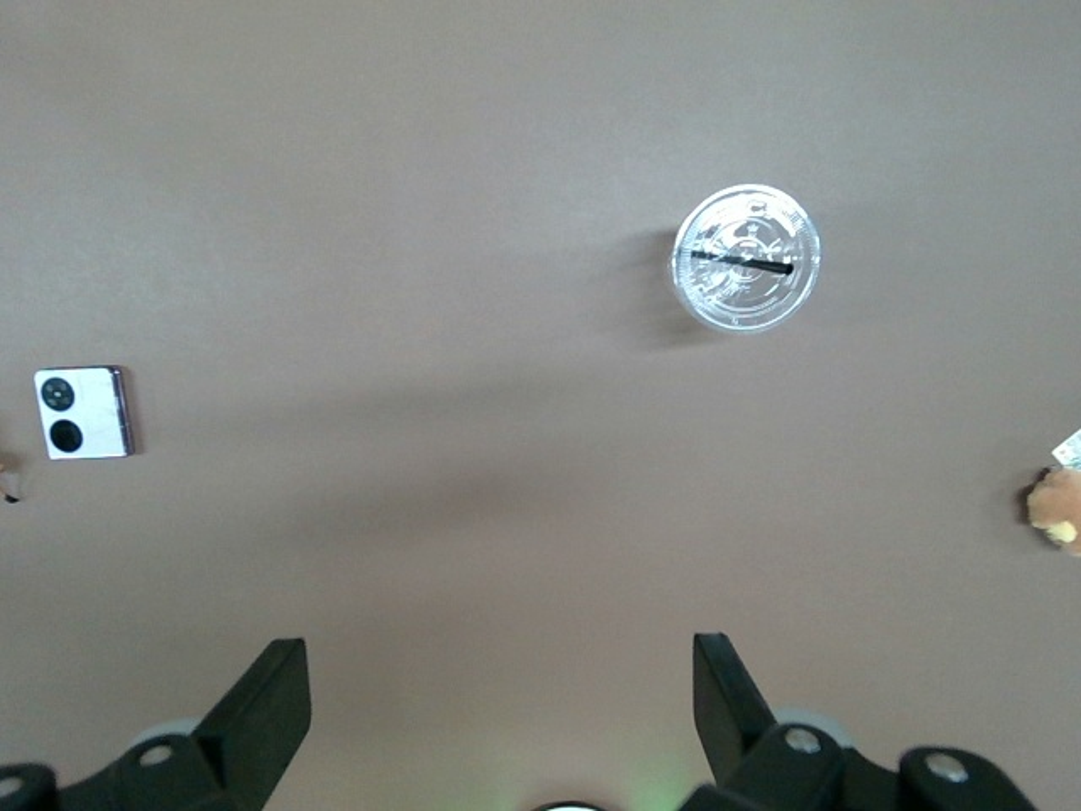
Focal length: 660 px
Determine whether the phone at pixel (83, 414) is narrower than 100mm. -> yes
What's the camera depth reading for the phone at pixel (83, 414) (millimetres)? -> approximately 607mm
